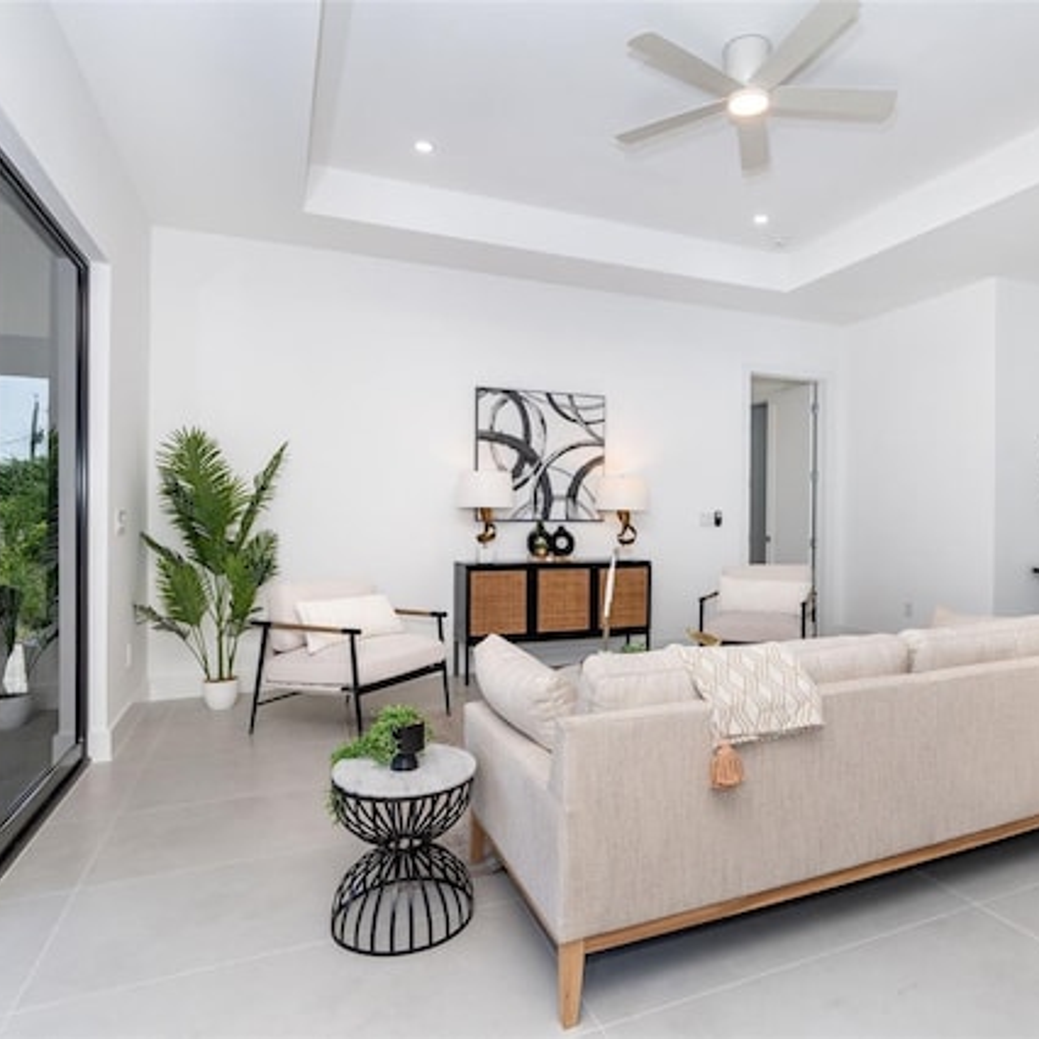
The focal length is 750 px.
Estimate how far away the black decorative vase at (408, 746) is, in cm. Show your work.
Edge pixels: (411, 722), (407, 771)
Real span ≈ 14.5 cm
Span in the image = sqrt((411 - 407)^2 + (771 - 722)^2) = 49 px
Depth = focal length * real span / span in the image = 750 * 14.5 / 49 = 221.9 cm
